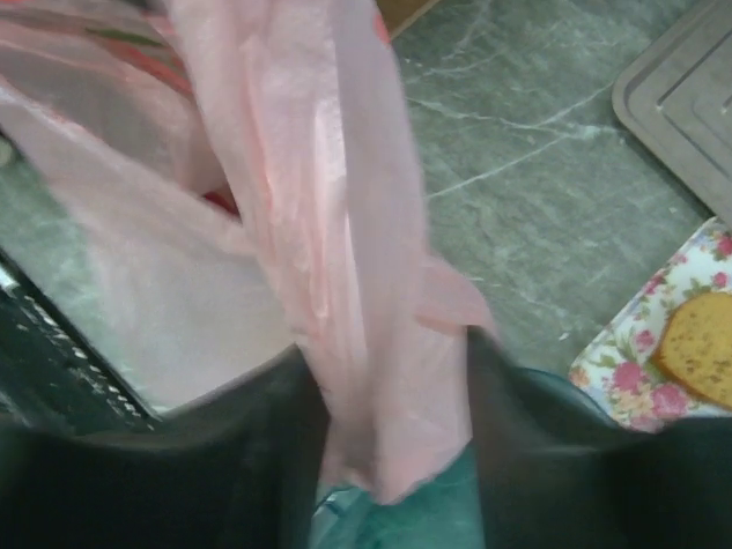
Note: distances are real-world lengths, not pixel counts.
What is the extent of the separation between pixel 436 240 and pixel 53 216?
1.053 feet

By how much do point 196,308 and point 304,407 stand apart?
331 millimetres

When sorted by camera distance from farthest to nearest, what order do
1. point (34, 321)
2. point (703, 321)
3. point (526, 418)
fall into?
1. point (34, 321)
2. point (703, 321)
3. point (526, 418)

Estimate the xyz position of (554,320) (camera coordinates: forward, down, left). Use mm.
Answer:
(412, 39, -160)

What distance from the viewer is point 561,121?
437 millimetres

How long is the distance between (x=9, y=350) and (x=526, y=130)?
0.468 meters

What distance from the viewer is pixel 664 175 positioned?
1.395 ft

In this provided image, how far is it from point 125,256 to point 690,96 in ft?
1.685

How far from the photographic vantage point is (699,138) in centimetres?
42.1

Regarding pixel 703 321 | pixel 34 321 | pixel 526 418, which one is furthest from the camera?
pixel 34 321

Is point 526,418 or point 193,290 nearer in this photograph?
point 526,418

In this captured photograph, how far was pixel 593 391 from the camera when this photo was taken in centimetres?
40.0

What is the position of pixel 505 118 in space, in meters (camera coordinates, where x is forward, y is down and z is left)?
(0.440, -0.140, -0.126)

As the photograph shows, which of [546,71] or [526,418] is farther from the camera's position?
[546,71]

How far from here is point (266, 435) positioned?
8.6 cm

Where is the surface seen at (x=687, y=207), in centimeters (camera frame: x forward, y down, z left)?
(42.0, -6.0, -28.8)

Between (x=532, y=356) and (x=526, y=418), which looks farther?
(x=532, y=356)

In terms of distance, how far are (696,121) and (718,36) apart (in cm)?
9.3

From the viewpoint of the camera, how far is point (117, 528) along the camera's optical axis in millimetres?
51

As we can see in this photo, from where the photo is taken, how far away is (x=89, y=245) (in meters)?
0.439

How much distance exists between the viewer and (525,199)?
1.406 feet

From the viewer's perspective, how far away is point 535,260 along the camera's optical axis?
1.380 feet

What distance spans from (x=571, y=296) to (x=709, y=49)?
27.3cm
